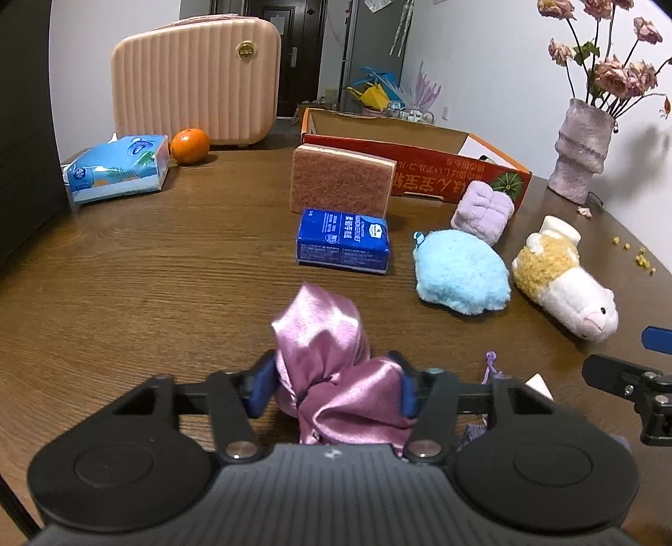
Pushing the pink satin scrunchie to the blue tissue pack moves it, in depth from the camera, farther
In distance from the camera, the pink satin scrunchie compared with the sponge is closer.
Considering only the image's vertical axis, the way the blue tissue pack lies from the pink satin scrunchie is up.
